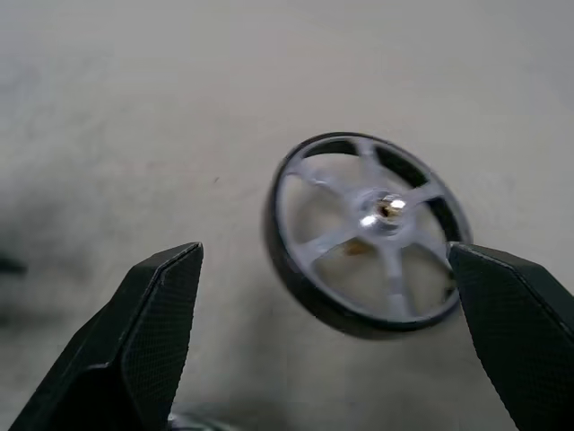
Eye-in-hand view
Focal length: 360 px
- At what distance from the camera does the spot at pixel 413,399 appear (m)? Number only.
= 0.105
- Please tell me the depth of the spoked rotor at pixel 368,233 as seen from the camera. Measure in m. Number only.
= 0.138
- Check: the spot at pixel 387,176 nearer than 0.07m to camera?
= No.
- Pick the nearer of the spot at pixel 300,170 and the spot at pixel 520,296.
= spot at pixel 520,296
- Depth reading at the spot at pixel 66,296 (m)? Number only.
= 0.144
